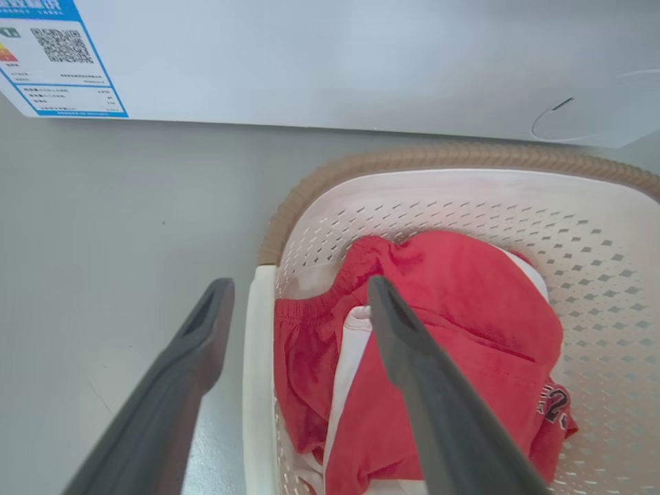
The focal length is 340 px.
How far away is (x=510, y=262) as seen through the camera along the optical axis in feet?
0.83

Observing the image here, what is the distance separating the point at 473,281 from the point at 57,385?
1.020 ft

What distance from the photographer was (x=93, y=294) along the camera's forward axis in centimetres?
24.9

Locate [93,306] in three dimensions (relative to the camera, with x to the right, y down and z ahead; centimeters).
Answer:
(-18.5, 4.6, 24.7)

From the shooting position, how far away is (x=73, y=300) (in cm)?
24.4

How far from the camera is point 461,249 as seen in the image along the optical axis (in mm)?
243

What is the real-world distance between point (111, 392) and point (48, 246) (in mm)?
125

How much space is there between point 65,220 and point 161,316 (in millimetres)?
111

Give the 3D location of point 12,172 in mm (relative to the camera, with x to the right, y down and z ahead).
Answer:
(-260, -62, 255)

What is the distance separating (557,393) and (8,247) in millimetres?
436

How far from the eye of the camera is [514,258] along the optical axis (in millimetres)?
259

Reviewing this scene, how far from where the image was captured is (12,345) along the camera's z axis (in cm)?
22.5

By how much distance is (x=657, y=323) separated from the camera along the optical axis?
23.1 centimetres

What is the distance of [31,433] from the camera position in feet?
0.71

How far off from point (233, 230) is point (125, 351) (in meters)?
0.13

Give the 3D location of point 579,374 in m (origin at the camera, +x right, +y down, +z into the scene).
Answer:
(0.202, 0.103, 0.277)

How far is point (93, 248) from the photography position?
25.7cm

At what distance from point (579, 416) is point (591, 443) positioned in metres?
0.02
